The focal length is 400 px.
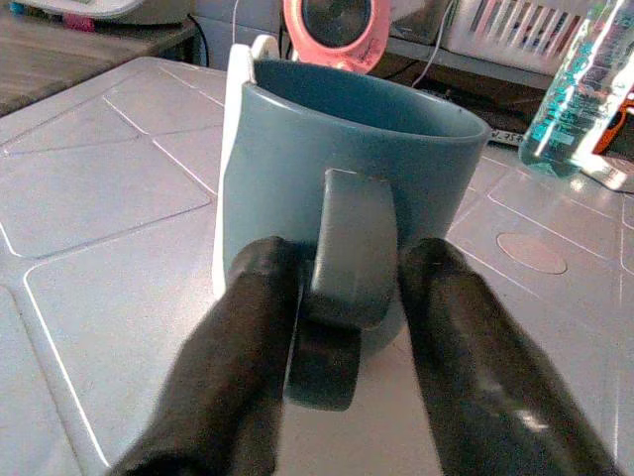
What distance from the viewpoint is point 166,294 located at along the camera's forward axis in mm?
157

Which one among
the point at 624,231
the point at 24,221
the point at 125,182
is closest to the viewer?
the point at 24,221

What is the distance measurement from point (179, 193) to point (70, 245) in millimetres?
70

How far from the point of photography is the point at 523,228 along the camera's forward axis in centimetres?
28.8

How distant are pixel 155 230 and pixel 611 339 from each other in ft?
0.750

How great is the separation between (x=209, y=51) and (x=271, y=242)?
0.718 meters

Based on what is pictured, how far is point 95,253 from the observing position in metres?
0.170

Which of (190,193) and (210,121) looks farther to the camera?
(210,121)

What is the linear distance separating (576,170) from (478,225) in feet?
0.778

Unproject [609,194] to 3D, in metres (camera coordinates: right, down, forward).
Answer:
(0.309, -0.041, 0.417)

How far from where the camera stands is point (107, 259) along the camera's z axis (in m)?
0.168

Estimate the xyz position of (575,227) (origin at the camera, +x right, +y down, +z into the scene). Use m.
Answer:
(0.204, -0.005, 0.313)

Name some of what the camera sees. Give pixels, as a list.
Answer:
- water bottle (580,89)

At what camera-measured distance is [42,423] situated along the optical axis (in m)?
0.106

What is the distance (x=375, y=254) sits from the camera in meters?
0.080

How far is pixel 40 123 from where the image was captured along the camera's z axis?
272 mm

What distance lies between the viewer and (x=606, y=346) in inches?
7.43

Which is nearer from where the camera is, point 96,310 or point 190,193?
point 96,310
